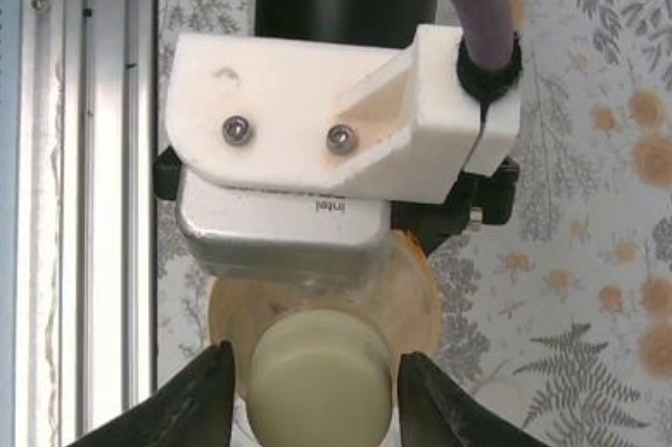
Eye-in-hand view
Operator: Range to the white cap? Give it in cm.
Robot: 13.2 cm.
